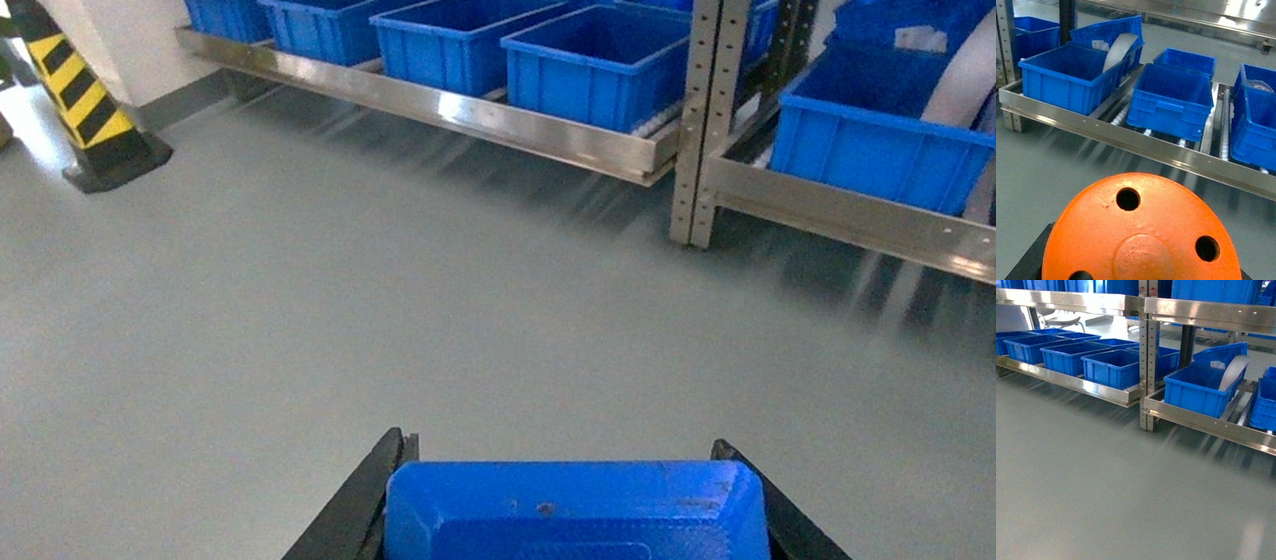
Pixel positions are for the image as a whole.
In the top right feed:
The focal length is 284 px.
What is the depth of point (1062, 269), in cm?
6.7
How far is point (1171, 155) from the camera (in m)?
1.135
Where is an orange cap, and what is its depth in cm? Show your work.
Position in the image: (1141, 253)
Edges: (1047, 245), (1232, 245)
Span in pixels = 1232 - 1047 = 185 px
Real span ≈ 4.5 cm
Depth = focal length × real span / span in pixels = 284 × 4.5 / 185 = 6.9 cm
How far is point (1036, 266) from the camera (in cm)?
7.2
